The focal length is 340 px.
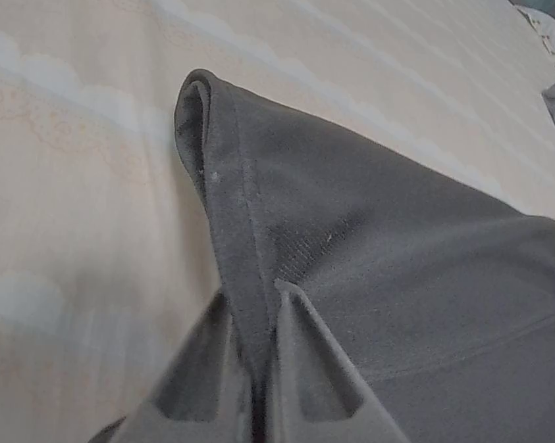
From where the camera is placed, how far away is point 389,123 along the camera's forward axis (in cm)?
21.5

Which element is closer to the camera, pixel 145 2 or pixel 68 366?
pixel 68 366

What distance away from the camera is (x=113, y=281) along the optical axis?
0.346ft

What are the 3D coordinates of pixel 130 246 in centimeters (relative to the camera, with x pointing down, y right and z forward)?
(1.0, -4.9, 11.1)

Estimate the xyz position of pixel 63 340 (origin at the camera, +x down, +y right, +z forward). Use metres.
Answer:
(0.039, -0.061, 0.093)

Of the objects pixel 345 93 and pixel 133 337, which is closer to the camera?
pixel 133 337

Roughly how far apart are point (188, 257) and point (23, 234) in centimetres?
5.5

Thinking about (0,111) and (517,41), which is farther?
(517,41)

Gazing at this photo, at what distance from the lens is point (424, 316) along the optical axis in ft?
0.545

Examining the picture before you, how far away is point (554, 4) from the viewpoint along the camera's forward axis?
125.5 cm

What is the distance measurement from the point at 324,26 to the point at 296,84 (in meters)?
0.074

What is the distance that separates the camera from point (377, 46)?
0.244 meters

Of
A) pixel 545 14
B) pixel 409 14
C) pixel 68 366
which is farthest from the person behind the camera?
pixel 545 14

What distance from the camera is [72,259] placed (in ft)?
0.328

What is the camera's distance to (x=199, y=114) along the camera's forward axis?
4.80 inches

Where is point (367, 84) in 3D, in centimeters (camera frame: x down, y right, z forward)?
(-9.1, 6.3, 21.7)

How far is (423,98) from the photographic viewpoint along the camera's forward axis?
254mm

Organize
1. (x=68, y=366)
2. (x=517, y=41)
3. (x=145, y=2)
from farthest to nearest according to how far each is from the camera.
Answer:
1. (x=517, y=41)
2. (x=145, y=2)
3. (x=68, y=366)

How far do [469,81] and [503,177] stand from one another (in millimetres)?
121

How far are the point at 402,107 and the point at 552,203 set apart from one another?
272 mm

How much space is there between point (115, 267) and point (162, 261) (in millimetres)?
16

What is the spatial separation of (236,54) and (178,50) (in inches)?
1.30

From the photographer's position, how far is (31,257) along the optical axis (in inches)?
3.65
